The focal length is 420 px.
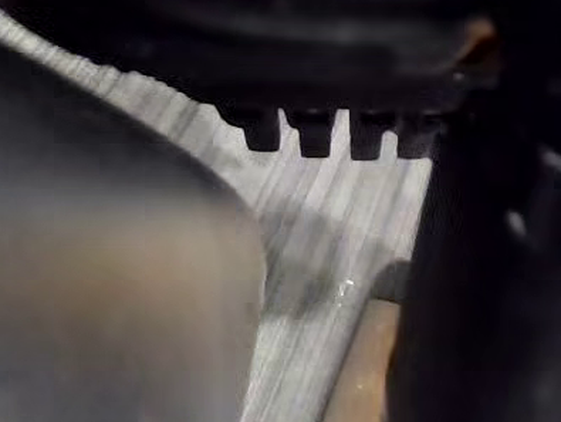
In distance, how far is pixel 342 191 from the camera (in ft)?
2.59

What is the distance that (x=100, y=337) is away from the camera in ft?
0.33

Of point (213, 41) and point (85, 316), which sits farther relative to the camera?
point (85, 316)

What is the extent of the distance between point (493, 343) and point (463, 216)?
14 mm

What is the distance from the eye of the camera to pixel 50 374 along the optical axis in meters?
0.09

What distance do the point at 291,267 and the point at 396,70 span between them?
0.70 meters

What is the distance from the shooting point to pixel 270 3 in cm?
4.3

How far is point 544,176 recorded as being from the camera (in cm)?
3.7

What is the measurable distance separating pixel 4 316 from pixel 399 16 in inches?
3.58

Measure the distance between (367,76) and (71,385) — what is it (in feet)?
0.28

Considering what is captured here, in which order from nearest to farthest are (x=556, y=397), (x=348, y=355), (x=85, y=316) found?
(x=556, y=397)
(x=85, y=316)
(x=348, y=355)

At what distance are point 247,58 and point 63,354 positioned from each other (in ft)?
0.25

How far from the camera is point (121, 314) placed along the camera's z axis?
4.07 inches

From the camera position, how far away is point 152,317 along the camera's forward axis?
10.7cm

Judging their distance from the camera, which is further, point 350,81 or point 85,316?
point 85,316

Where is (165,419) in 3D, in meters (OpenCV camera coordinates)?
(-0.025, 0.047, 0.103)

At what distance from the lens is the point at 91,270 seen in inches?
4.04

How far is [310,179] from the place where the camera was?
763mm

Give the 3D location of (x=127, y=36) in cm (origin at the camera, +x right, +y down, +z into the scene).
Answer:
(-1.8, -2.1, 5.3)

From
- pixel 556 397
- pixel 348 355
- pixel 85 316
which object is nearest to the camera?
pixel 556 397

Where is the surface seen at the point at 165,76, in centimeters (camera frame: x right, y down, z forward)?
(-1.7, -2.0, 6.6)

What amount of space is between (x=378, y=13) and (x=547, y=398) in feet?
0.14

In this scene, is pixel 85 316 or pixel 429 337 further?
pixel 85 316
